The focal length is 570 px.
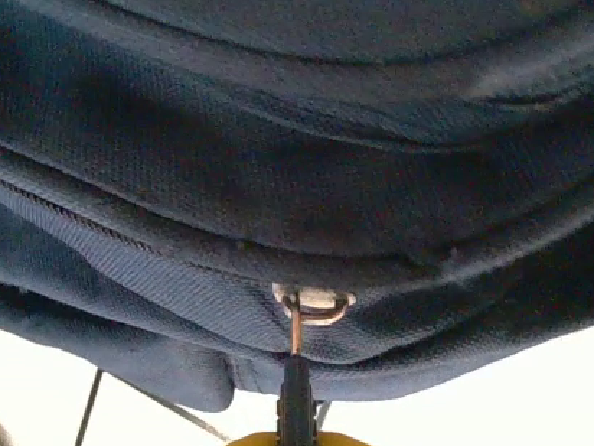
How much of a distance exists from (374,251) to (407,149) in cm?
1.9

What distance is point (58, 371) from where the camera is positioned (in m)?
0.256

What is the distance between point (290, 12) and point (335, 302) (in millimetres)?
52

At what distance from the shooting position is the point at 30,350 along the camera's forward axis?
0.262m

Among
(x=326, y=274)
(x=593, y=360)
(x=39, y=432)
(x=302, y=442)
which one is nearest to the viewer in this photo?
(x=302, y=442)

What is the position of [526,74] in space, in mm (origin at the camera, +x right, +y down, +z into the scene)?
(37, -24, 94)

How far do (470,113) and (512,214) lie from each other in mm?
19

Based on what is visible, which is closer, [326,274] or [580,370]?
[326,274]

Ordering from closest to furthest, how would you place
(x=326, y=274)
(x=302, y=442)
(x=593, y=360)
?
(x=302, y=442) < (x=326, y=274) < (x=593, y=360)

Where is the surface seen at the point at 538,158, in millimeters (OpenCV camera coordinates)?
(42, -11, 101)

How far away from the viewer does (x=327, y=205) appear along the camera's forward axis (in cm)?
10.3

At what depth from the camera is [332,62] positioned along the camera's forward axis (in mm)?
96

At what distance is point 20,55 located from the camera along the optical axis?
4.32 inches

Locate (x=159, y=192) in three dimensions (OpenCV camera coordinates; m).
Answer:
(-0.025, -0.005, 0.102)

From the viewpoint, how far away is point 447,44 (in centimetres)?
9.3

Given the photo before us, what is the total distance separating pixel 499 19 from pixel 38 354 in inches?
9.70

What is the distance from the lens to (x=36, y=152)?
10.3cm

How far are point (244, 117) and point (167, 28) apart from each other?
20 millimetres

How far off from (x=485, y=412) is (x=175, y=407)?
123 millimetres

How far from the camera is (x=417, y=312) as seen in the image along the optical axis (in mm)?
112

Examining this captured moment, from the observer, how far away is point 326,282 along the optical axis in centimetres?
10.1

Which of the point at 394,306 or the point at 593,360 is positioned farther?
the point at 593,360
